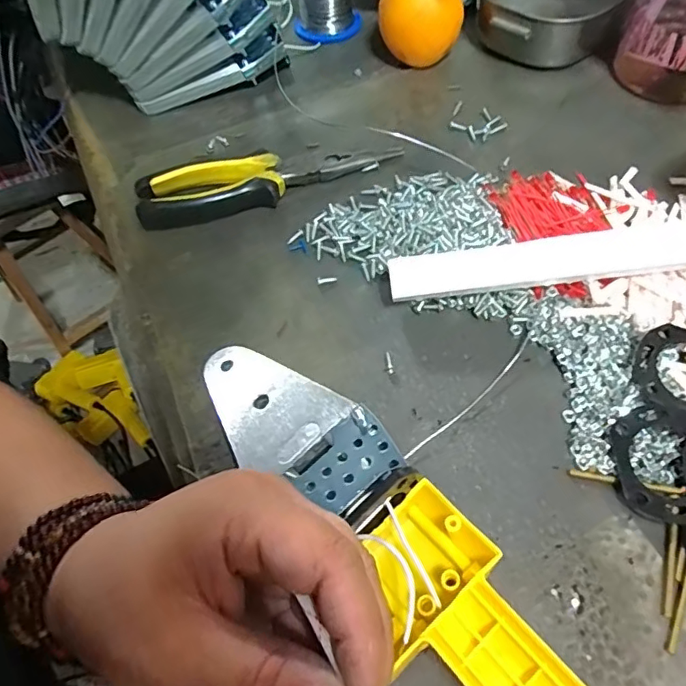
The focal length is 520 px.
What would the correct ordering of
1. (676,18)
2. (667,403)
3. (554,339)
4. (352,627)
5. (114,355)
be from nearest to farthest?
(352,627)
(667,403)
(554,339)
(676,18)
(114,355)

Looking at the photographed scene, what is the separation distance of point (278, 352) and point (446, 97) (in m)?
0.275

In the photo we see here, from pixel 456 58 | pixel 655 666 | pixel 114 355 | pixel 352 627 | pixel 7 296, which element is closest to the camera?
pixel 352 627

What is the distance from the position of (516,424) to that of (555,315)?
0.245 ft

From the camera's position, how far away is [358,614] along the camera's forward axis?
15.0 centimetres

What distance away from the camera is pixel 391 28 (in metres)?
0.435

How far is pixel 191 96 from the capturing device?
0.459 meters

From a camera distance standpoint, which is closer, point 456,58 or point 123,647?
point 123,647

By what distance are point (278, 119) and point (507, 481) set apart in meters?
0.339

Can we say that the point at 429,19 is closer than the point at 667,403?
No

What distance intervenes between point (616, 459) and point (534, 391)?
0.179ft

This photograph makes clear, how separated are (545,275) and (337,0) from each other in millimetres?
359

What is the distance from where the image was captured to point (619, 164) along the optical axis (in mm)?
374

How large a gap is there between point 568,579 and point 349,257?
0.227 metres

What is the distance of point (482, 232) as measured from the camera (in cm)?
33.0

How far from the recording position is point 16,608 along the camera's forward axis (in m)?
0.187

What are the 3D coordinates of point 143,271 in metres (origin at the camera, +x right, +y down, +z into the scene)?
(-0.135, -0.049, 0.367)

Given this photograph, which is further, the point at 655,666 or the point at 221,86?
the point at 221,86

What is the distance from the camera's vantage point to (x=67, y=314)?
1368 mm

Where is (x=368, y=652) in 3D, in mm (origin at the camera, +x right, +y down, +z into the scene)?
(8, 87, 147)

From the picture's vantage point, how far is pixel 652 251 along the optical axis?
288mm

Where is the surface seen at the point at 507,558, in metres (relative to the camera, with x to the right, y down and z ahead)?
(0.079, 0.102, 0.244)

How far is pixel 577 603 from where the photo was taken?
0.227 metres
